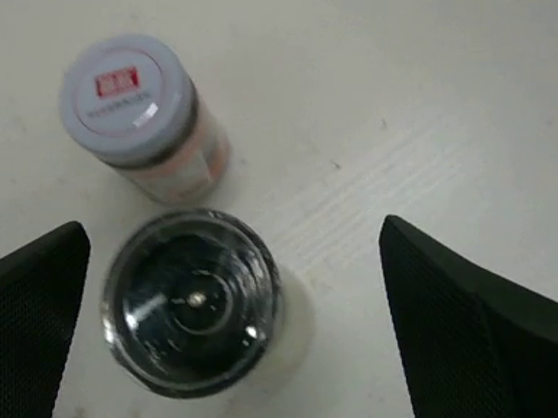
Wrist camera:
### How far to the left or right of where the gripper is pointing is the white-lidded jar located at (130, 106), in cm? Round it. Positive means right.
-5

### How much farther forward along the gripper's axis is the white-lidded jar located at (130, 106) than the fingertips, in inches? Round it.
4

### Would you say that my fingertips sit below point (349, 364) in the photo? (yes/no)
no

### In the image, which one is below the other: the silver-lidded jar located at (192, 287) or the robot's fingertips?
the silver-lidded jar located at (192, 287)

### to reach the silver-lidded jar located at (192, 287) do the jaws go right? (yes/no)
no

